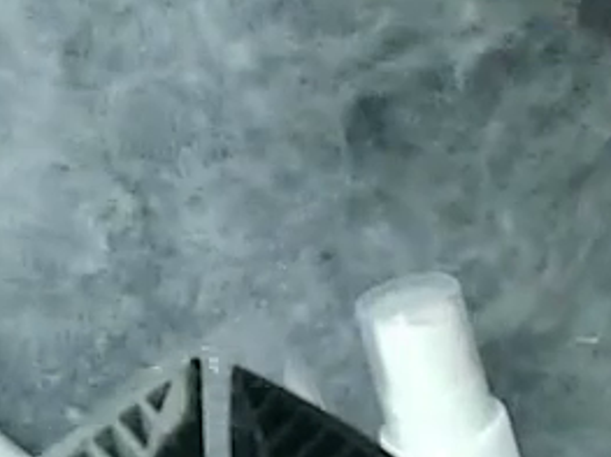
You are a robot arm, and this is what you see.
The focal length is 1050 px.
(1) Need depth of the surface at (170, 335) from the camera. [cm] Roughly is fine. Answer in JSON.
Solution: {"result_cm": 18}
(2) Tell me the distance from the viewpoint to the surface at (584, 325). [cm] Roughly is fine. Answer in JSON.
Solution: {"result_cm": 19}
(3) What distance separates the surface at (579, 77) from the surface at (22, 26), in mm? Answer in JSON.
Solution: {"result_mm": 94}
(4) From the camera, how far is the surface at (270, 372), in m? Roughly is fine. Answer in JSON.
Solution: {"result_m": 0.19}
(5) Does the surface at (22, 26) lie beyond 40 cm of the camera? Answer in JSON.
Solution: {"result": false}
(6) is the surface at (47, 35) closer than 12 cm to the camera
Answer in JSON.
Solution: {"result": false}
